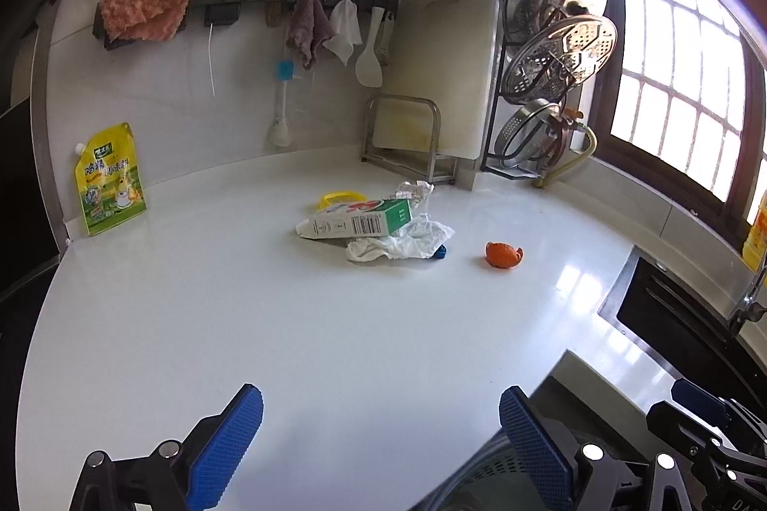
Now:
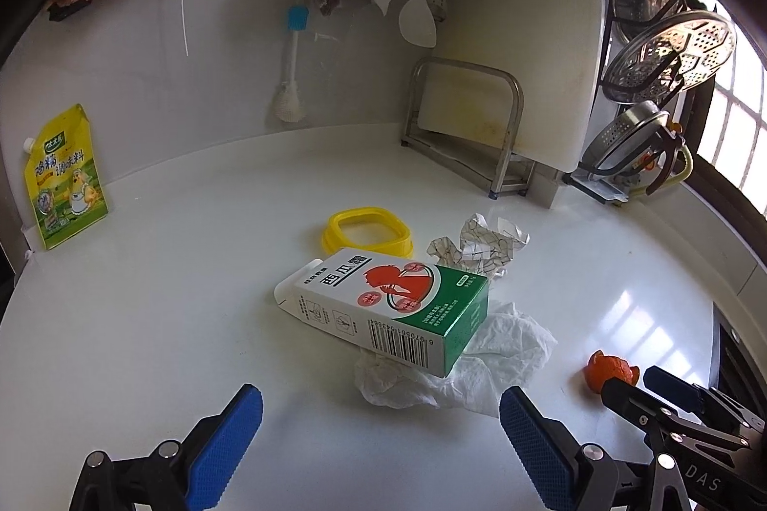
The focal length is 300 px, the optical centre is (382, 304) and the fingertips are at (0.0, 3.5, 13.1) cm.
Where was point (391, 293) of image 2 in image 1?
[360, 207]
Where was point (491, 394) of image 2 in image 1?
[417, 249]
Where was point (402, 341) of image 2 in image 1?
[367, 222]
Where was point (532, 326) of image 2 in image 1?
[437, 223]
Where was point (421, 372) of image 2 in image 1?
[378, 239]
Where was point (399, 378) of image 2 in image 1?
[368, 244]
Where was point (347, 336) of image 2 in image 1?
[341, 233]
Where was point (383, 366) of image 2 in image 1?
[360, 241]
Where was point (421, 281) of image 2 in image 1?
[375, 203]
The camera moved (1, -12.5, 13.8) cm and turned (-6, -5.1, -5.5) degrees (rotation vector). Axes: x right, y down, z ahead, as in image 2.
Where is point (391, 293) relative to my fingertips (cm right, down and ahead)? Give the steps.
Same point in image 1: (360, 207)
Lens distortion: small
Without the rotation = (360, 207) rotated by (6, 5.1, 5.5) degrees = (398, 171)
Parallax in y = 171 − 293 = -122 px
Pixels from centre = 171 − 304 = -133 px
Depth = (focal length × move down − pixels from centre × move ahead) / parallax = (300 × (-12.5) − (-133) × 13.8) / (-122) = (-3750 − (-1835.4)) / (-122) = -1914.6 / (-122) = 15.7 cm
Right of the camera = (x − centre x) × depth / focal length = (391 − 382) × 15.7 / 300 = 0.5 cm
Down from the camera = (y − centre y) × depth / focal length = (293 − 304) × 15.7 / 300 = -0.6 cm
From the fingertips = (right, down, depth) − fingertips = (0.5, -0.6, 15.7) − (0.0, 3.5, 13.1) = (0.5, -4.1, 2.6) cm
Would closing now pinch that exact spot? no
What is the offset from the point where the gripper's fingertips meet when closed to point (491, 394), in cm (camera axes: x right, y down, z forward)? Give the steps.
Same point in image 1: (417, 249)
Lens distortion: small
Without the rotation = (417, 249) rotated by (6, 5.1, 5.5) degrees = (453, 220)
Parallax in y = 220 − 394 = -174 px
Pixels from centre = 220 − 304 = -84 px
Depth = (focal length × move down − pixels from centre × move ahead) / parallax = (300 × (-12.5) − (-84) × 13.8) / (-174) = (-3750 − (-1159.2)) / (-174) = -2590.8 / (-174) = 14.9 cm
Right of the camera ≈ 5.9 cm
Down from the camera ≈ 4.8 cm
From the fingertips = (right, down, depth) − fingertips = (5.9, 4.8, 14.9) − (0.0, 3.5, 13.1) = (5.9, 1.3, 1.8) cm
Would closing now pinch that exact spot? no
